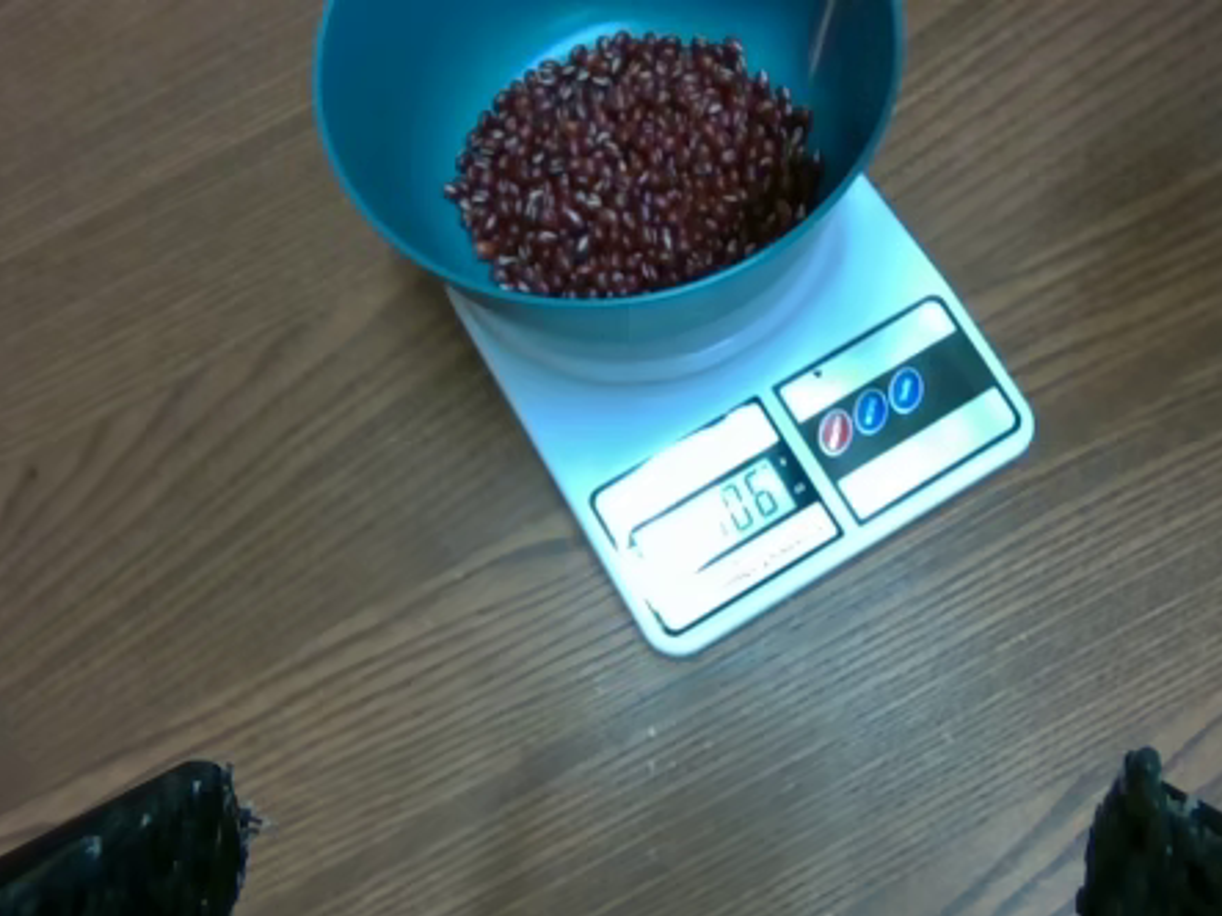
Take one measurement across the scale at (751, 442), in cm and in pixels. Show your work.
Actual span ≈ 15.3 cm
Edge pixels: (555, 482), (931, 262)
Apparent span = √((931 − 555)² + (482 − 262)²) = 436 px
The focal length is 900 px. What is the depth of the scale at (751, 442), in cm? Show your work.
Distance from the camera = focal length × actual span / apparent span = 900 × 15.3 / 436 = 31.6 cm
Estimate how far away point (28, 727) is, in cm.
31.9
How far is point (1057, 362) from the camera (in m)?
0.328
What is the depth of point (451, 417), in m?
0.339
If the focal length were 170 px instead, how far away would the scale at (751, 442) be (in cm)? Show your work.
Distance from the camera = focal length × actual span / apparent span = 170 × 15.3 / 436 = 6.0 cm
